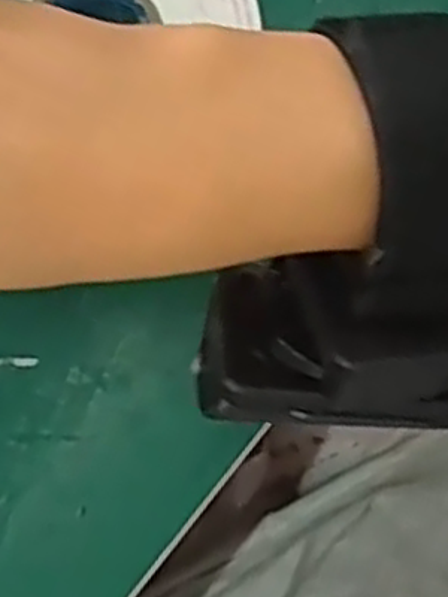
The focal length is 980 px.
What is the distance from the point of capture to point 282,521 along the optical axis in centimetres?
45.1

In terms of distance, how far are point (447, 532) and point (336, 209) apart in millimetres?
260

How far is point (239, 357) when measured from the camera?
20.6 centimetres

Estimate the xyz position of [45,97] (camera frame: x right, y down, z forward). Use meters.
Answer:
(-0.031, -0.035, 0.169)

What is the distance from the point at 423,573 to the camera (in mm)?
394

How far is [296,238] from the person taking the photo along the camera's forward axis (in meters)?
0.178

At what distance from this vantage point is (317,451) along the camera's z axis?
469 mm

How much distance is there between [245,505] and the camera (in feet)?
1.533

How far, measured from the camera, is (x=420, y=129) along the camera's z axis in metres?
0.170

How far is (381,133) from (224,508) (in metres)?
0.320

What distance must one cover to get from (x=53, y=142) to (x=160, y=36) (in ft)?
0.100

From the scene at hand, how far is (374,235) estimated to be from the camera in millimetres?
179

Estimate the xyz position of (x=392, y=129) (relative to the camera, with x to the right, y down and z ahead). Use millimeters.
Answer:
(30, -30, 171)

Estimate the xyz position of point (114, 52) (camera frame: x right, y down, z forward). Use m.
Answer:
(-0.020, -0.044, 0.174)

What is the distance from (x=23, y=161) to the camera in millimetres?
166

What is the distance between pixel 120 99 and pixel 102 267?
30mm
